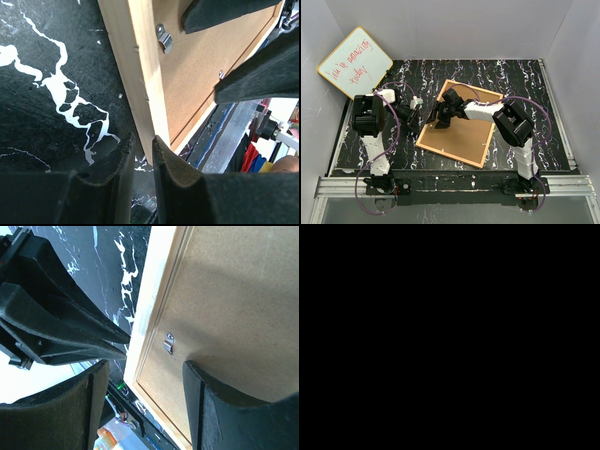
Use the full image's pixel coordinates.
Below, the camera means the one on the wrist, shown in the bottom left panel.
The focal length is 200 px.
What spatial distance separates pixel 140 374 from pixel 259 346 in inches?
5.86

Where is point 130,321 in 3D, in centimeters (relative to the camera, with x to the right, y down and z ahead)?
(-2.0, -1.7, 21.2)

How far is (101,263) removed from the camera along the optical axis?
19.7 cm

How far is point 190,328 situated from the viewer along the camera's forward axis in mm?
129

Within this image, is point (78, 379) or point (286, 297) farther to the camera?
point (78, 379)

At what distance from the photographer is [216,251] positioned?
92mm

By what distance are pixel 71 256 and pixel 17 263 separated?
11.3 cm

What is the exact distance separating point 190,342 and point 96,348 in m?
0.094

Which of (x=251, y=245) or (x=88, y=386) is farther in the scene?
(x=88, y=386)

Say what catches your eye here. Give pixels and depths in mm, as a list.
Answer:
- small metal clip (168, 342): 154 mm

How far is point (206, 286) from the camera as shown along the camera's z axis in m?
0.105

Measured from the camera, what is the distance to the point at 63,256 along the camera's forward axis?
261 millimetres

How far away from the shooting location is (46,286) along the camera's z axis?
16.0 cm

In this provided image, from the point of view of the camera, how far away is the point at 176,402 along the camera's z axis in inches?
7.71

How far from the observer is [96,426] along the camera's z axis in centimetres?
11.6

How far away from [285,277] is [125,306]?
0.147m

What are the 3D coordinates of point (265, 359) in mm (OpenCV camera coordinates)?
(58, 11, 98)

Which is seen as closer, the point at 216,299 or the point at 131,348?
the point at 216,299
